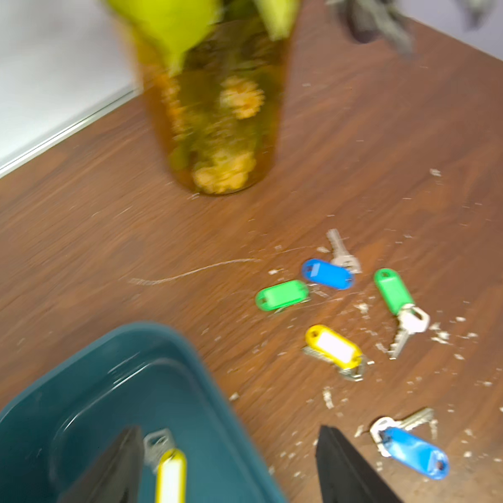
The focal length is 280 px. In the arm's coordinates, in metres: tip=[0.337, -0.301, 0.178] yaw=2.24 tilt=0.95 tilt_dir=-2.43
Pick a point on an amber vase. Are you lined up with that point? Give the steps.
Amber vase: at (213, 130)
Going straight down, the gripper lands at: (236, 429)
Offset right in the picture ≈ -0.014 m
Offset up in the picture ≈ 0.234 m
Picture right, in the arm's axes = (cos(yaw), sin(yaw)) = (cos(2.24), sin(2.24)) = (-0.620, 0.784)
Picture up, in the arm's axes = (-sin(yaw), cos(yaw)) = (-0.784, -0.620)
Move = offset right × picture right + offset up × picture up = -0.014 × (-0.620, 0.784) + 0.234 × (-0.784, -0.620) = (-0.175, -0.156) m
Target = tip + move = (0.337, -0.301) + (-0.175, -0.156) = (0.162, -0.457) m
Distance to move = √((-0.175)² + (-0.156)²) = 0.234 m
Lined up (within 0.02 m)? 0.234 ≥ 0.02, so no
